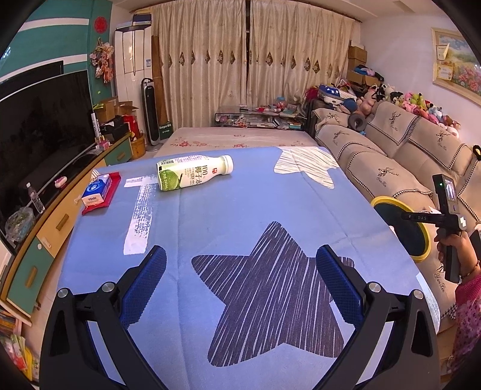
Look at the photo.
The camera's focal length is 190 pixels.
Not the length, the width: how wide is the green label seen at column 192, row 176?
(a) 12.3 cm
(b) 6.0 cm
(b)
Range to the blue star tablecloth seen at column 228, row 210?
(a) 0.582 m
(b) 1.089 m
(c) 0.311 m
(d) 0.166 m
(c)
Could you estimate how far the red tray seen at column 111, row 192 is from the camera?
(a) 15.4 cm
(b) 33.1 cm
(b)
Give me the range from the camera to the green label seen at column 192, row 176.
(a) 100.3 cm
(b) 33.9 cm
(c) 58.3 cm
(b)
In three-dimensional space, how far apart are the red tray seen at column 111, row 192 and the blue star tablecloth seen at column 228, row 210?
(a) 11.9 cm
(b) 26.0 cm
(b)
